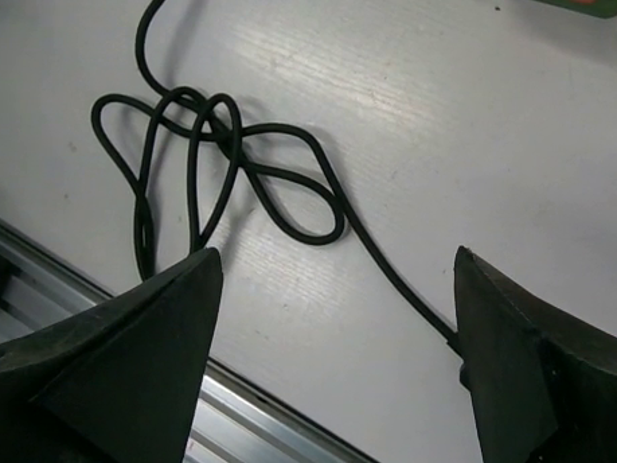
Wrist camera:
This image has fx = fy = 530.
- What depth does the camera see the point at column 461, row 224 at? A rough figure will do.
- 14 inches
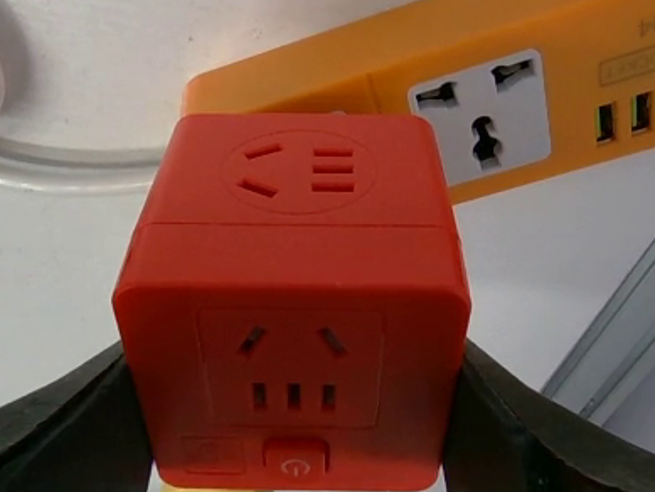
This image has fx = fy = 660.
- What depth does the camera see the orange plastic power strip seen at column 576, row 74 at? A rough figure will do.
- 7 inches
